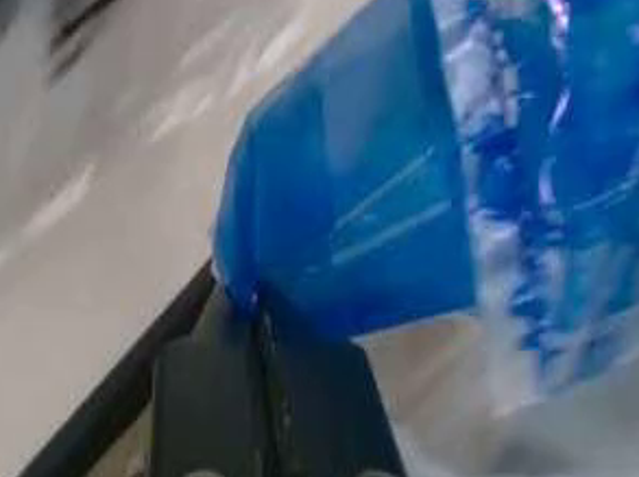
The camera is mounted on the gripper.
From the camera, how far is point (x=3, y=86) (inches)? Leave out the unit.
9.6

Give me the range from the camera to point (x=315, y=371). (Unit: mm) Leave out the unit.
116

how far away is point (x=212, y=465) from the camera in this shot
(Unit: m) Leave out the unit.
0.098

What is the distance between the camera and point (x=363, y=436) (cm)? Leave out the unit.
10.6

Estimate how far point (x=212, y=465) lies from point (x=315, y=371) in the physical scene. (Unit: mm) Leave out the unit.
24

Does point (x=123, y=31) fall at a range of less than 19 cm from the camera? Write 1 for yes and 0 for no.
0

